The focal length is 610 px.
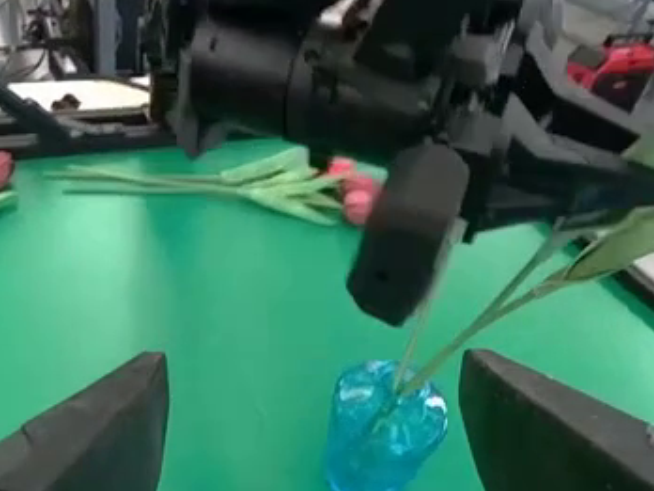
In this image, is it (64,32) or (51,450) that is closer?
(51,450)

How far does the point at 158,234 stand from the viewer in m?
0.58

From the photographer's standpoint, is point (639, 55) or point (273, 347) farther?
point (639, 55)

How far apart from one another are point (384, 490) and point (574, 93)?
0.825ft

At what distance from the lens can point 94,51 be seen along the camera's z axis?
7.012 feet

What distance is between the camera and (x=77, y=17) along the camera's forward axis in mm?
2388

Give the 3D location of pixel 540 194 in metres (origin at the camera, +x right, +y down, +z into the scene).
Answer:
(0.086, -0.020, 0.257)

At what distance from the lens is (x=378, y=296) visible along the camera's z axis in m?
0.23

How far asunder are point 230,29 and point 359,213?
1.272ft

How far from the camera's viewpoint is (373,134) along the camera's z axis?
26.0 cm

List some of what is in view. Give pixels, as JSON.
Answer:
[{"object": "blue glass vase", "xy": [386, 431]}, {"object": "stem", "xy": [495, 307]}]

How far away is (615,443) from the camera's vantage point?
0.241 ft

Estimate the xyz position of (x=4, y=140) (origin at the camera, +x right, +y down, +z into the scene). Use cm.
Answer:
(-35.1, -11.5, 63.2)

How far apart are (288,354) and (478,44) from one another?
0.30 m

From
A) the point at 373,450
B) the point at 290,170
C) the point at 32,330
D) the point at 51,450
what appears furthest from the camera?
the point at 290,170

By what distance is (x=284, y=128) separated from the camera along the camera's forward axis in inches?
10.77

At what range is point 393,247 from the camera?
0.679 ft

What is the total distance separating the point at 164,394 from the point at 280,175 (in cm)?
58.9
